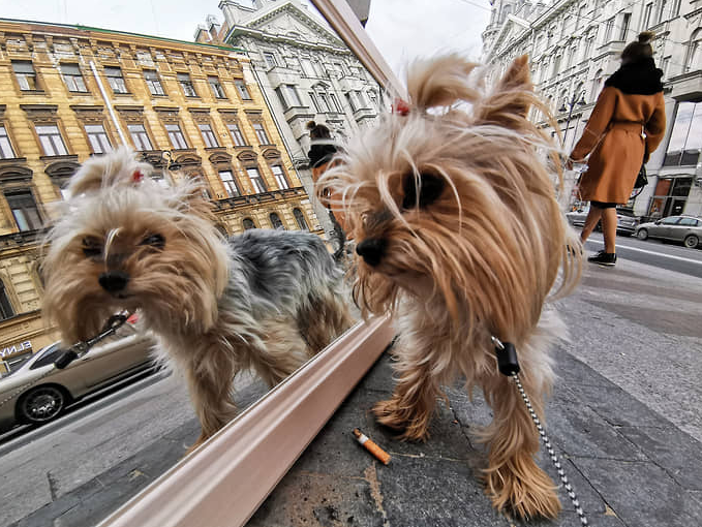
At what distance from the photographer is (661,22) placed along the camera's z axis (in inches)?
805

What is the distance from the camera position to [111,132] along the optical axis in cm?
118

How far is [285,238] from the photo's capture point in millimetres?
2133

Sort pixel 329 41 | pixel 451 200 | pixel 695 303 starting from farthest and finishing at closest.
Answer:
pixel 695 303 → pixel 329 41 → pixel 451 200

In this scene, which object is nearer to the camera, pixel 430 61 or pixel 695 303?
pixel 430 61

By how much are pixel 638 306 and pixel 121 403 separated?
14.6 feet

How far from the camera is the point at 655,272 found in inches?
204

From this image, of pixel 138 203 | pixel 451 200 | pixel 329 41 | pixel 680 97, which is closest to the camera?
pixel 451 200

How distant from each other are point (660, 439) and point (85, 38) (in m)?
2.93

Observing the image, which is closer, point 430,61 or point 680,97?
point 430,61

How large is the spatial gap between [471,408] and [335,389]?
2.69ft

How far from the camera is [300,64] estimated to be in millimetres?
2118

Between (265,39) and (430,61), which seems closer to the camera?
(430,61)

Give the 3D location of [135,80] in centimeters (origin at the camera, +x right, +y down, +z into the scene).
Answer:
(-84, -72, 121)

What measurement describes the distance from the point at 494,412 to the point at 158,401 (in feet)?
5.52

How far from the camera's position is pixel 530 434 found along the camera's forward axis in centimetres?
135

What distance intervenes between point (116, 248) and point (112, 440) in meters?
0.78

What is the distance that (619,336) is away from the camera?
8.19 feet

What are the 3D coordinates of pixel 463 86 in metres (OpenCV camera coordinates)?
(0.38, -0.60, 1.03)

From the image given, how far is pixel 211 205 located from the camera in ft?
4.81

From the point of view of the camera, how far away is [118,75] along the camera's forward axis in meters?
1.17

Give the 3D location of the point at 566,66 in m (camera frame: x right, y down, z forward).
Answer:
(18.26, -16.72, 25.88)

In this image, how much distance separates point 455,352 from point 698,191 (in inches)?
1104
